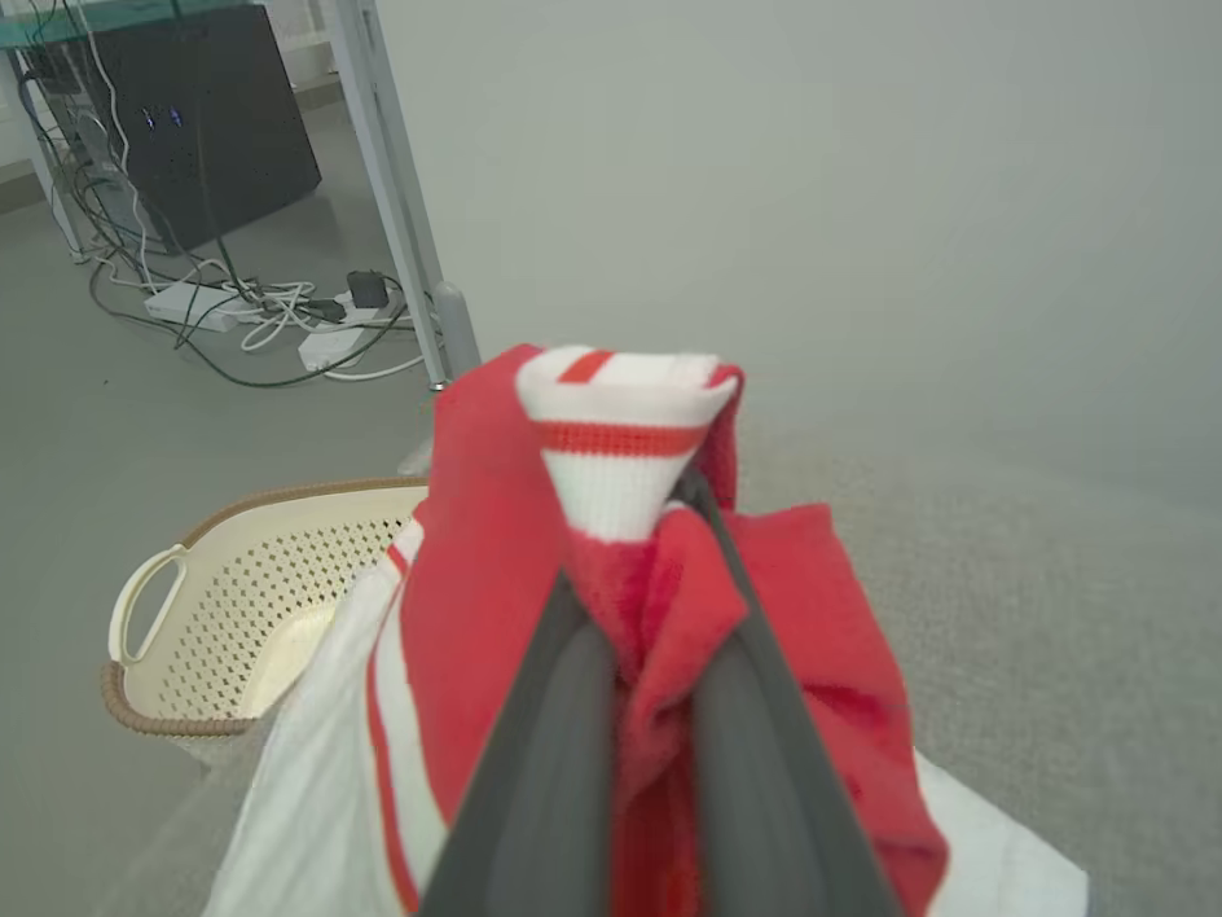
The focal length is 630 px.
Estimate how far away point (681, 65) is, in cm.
48.1
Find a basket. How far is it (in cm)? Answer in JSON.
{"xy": [228, 584], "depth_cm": 59.2}
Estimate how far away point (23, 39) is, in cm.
107.4
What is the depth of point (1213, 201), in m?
0.395
